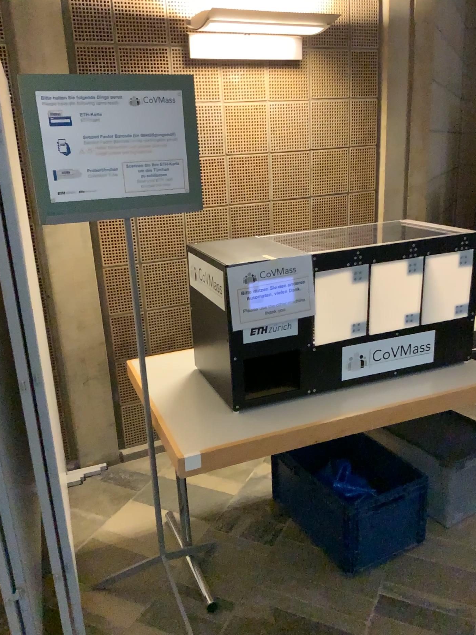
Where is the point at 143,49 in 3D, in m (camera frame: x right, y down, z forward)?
(-0.44, -1.25, 2.53)

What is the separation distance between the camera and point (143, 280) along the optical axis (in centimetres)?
278

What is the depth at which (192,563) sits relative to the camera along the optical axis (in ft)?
7.12

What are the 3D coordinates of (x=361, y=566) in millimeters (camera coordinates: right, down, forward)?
(475, 962, 2117)

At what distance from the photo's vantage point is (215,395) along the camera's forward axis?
6.53 feet

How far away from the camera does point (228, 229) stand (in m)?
2.93

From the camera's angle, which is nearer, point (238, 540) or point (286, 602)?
point (286, 602)

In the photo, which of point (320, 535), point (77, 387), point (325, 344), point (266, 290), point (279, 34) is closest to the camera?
point (266, 290)

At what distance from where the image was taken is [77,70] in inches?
94.7

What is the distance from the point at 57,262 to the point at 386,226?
1.76 meters

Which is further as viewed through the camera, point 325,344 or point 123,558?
point 123,558

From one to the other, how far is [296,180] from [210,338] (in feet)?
4.36

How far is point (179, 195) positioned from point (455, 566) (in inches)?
68.9

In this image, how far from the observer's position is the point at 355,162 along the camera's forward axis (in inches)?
123

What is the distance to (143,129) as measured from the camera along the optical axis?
161 centimetres

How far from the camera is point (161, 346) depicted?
9.55 feet

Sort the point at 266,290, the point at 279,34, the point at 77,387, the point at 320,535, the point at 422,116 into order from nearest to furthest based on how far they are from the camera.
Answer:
the point at 266,290 → the point at 320,535 → the point at 279,34 → the point at 77,387 → the point at 422,116

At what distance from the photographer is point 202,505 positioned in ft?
8.32

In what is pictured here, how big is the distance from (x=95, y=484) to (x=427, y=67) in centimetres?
294

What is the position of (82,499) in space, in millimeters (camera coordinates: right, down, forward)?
(-757, 888, 2659)

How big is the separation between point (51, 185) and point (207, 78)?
1.43 meters

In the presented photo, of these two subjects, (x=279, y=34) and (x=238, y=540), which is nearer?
(x=238, y=540)

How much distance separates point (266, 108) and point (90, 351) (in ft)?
5.08
